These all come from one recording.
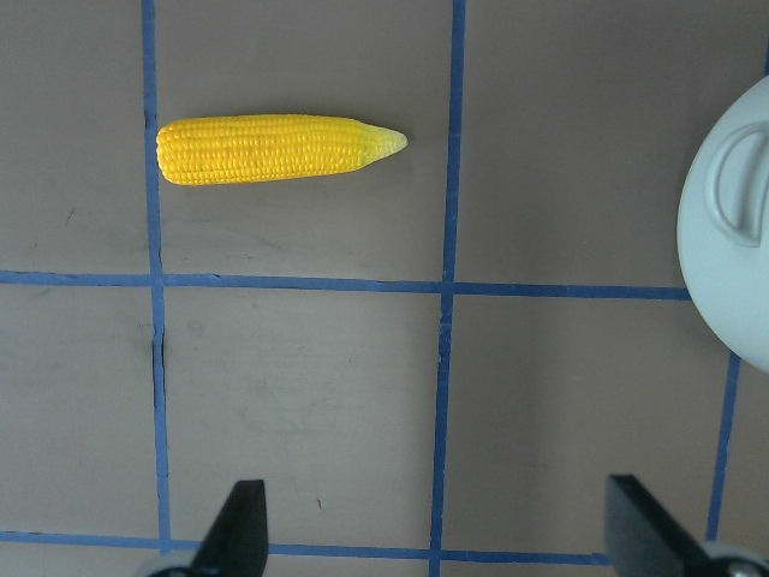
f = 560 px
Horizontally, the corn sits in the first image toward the left.
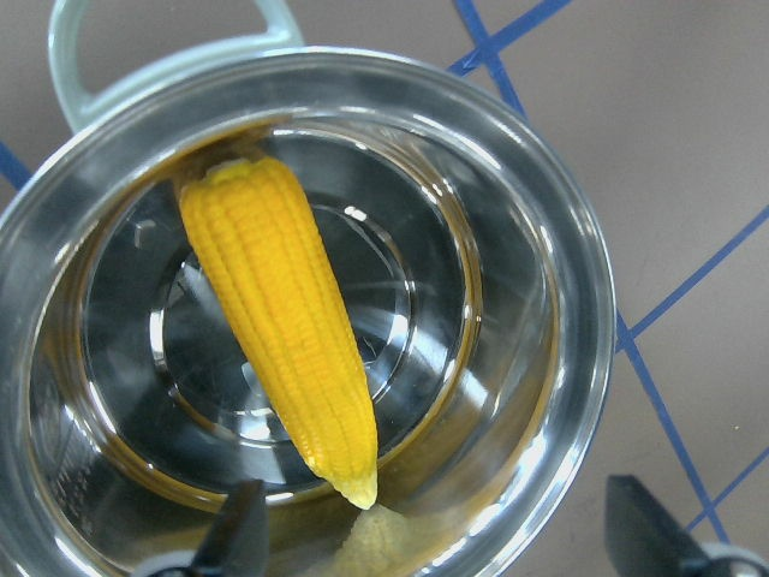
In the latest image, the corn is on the left.
